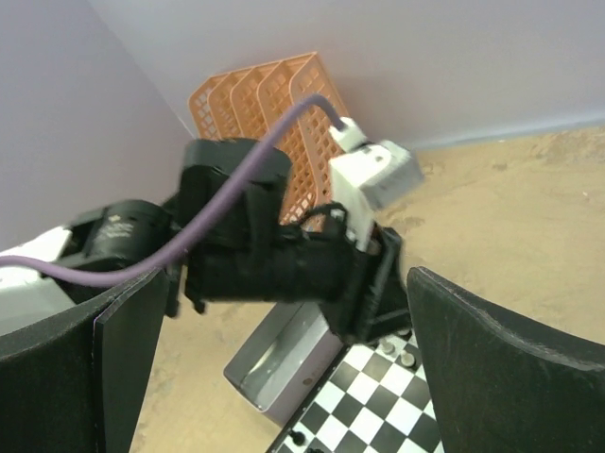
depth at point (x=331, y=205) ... 30.7 cm
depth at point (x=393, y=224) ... 70.4 cm
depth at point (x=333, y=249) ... 31.0 cm
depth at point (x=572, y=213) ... 55.1 cm
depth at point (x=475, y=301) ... 10.7 cm
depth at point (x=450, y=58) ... 66.5 cm
